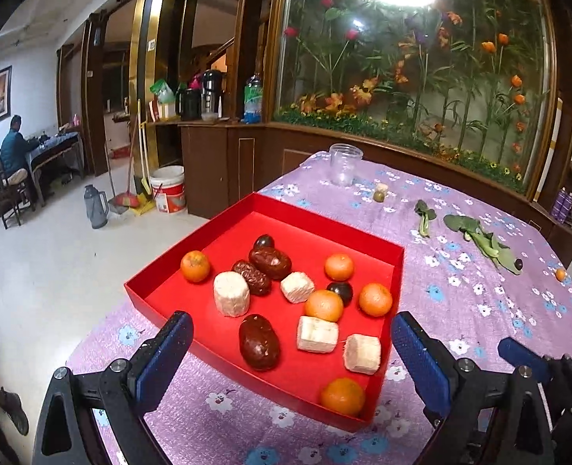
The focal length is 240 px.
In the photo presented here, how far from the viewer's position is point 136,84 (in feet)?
4.953

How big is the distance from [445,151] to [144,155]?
7.358 ft

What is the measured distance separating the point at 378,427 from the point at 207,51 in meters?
2.355

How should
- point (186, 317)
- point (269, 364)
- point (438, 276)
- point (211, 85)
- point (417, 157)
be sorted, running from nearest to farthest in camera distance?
point (186, 317) → point (269, 364) → point (438, 276) → point (417, 157) → point (211, 85)

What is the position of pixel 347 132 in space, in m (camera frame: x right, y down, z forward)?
(0.361, -0.596, 1.312)

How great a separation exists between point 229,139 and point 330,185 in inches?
42.69

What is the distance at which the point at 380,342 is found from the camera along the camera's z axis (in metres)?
0.199

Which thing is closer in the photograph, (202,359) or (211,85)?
(202,359)

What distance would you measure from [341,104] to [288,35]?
588 mm

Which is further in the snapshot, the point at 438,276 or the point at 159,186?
the point at 159,186

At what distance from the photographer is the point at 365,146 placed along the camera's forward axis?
1.257 m

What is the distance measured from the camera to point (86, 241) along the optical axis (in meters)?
1.459

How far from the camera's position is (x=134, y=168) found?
1.872 meters

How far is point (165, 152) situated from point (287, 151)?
1154 mm

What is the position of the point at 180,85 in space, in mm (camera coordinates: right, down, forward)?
(-895, -1241, 1622)

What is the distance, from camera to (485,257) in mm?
343

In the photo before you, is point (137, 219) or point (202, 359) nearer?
point (202, 359)

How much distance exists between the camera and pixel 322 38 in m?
1.082

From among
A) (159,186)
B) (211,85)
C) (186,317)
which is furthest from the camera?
(159,186)

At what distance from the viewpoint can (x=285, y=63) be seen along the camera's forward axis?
4.121ft

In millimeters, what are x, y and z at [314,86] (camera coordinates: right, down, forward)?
(166, -890, 1269)

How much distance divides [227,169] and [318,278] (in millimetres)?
1385

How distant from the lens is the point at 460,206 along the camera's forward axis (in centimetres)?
53.9
